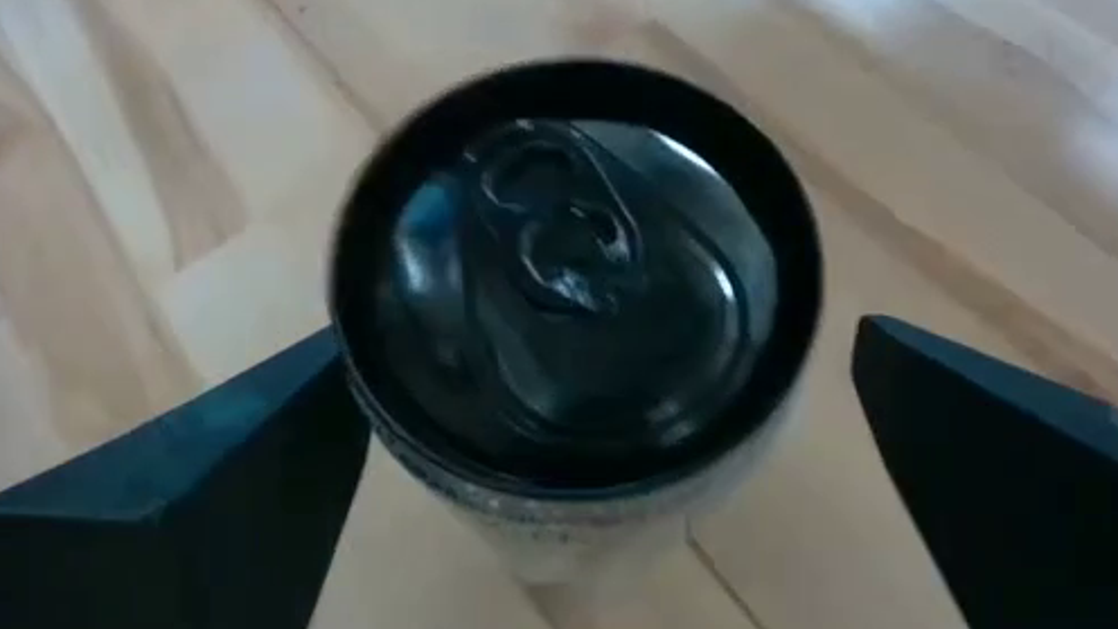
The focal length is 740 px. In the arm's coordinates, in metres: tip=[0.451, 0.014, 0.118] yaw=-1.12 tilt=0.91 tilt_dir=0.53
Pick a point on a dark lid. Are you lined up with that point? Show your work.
Dark lid: pixel (578, 282)
Where the gripper would land if lowered vertically: (637, 357)
Offset right in the image ≈ -0.006 m
Offset up in the image ≈ -0.005 m (measured parallel to the ground, though from here the point appears above the landing spot)
Image right, in the arm's axes = (cos(yaw), sin(yaw)) = (cos(-1.12), sin(-1.12)) = (0.436, -0.900)
Image up, in the arm's axes = (-sin(yaw), cos(yaw)) = (0.900, 0.436)
Move = offset right * image right + offset up * image up = -0.006 * (0.436, -0.900) + (-0.005) * (0.900, 0.436) = (-0.007, 0.003) m
Target = tip + move = (0.451, 0.014) + (-0.007, 0.003) = (0.444, 0.017) m
Distance to move = sqrt((-0.007)^2 + 0.003^2) = 0.008 m
Lined up (within 0.02 m)? 0.008 < 0.02, so yes
